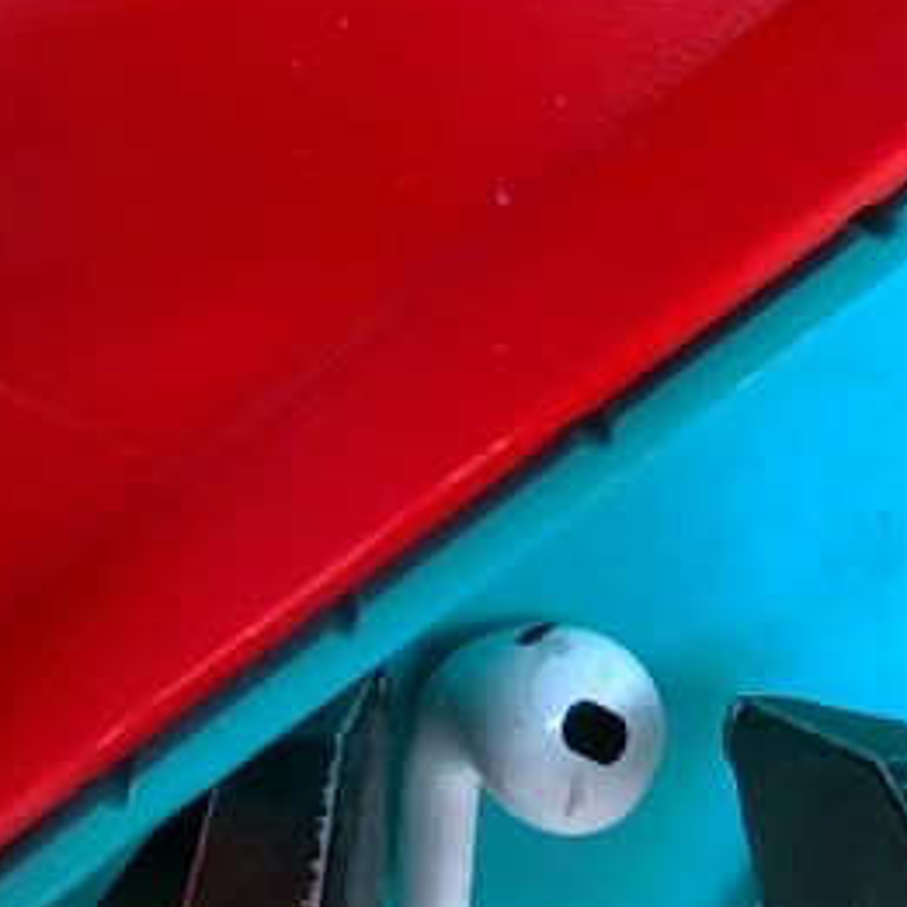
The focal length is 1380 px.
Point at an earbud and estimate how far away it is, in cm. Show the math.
Position in the image: (543, 717)
Opposite edges: (434, 677), (547, 832)
Apparent size = sqrt((547 - 434)**2 + (832 - 677)**2) = 192 px
Physical size ~ 1.4 cm
Depth = focal length * physical size / apparent size = 1380 * 1.4 / 192 = 10.1 cm
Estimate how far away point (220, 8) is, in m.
0.09
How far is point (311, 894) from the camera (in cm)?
7.0
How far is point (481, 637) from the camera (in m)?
0.10
